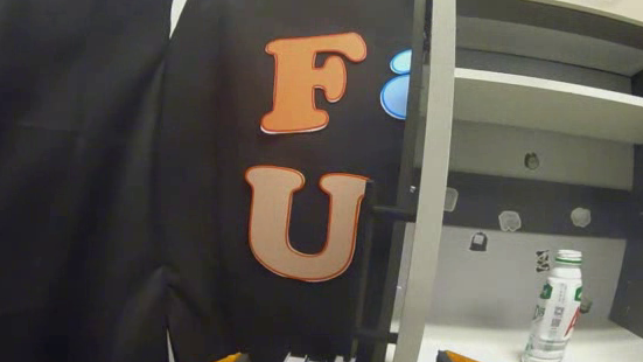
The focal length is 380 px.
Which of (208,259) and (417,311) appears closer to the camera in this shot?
(417,311)

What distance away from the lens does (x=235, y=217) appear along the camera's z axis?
0.978 meters

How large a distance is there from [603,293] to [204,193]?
103.2 cm

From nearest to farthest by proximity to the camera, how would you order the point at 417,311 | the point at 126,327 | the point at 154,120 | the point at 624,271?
the point at 417,311
the point at 624,271
the point at 126,327
the point at 154,120

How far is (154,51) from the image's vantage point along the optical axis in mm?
942

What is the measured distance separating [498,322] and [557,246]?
0.213 metres

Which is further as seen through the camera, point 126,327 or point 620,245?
point 126,327

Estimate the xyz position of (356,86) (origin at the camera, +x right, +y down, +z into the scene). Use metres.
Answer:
(0.087, -0.272, 0.921)

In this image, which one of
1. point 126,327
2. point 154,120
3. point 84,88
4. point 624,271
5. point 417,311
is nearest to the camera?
point 417,311

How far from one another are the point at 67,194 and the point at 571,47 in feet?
3.569

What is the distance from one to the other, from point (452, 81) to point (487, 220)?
0.547 meters

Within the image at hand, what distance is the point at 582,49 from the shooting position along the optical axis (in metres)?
0.550

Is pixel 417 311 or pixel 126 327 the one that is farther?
pixel 126 327

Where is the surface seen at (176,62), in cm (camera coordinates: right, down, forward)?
(-43.1, -39.3, 99.4)

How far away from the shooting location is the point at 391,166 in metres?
0.883

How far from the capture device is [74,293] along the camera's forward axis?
67.4cm

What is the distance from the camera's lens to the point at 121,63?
2.687ft

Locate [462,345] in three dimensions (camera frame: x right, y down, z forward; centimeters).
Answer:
(22.7, 30.6, 52.5)

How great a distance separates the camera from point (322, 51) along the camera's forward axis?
95.4cm

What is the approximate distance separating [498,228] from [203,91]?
85.7cm

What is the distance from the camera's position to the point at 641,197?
563 mm

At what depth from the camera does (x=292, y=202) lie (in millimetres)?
936

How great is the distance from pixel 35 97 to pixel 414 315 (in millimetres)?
790
